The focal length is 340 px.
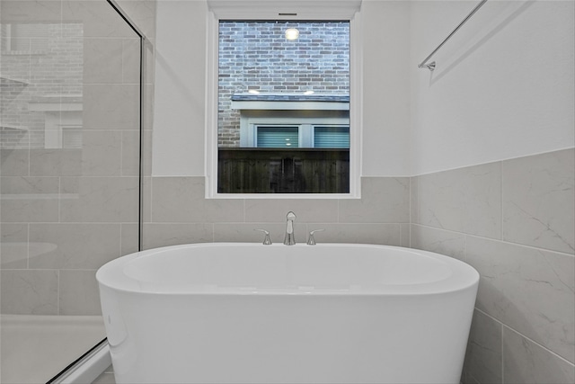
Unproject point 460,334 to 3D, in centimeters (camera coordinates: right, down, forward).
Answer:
(49, 40, 98)

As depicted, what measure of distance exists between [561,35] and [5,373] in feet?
6.97

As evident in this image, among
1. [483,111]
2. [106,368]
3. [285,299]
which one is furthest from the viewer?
[106,368]

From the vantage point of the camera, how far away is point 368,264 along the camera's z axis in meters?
1.75

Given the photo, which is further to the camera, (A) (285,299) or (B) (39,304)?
(B) (39,304)

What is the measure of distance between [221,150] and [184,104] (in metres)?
0.35

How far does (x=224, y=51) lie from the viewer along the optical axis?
2.21 m

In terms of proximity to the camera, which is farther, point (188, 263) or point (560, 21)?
point (188, 263)

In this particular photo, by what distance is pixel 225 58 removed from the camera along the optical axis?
2211mm

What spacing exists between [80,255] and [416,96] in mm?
1980

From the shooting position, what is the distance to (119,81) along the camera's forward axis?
1.90 m

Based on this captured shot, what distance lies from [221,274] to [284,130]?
98 centimetres

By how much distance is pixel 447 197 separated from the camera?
157cm

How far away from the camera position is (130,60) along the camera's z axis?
1934 millimetres

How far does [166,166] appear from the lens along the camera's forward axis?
6.57ft

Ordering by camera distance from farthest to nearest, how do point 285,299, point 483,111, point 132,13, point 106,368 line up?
point 132,13 > point 106,368 > point 483,111 > point 285,299

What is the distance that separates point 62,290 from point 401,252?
5.29ft

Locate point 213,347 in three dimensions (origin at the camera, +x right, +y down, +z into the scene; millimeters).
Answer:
(-201, 421, 927)

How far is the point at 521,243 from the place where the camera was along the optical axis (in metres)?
1.08

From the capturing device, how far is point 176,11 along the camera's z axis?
201 centimetres

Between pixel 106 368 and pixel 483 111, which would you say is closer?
pixel 483 111

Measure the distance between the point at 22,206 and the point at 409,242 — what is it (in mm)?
1906

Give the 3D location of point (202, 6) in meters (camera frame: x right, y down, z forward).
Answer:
(-0.50, -1.09, 2.02)
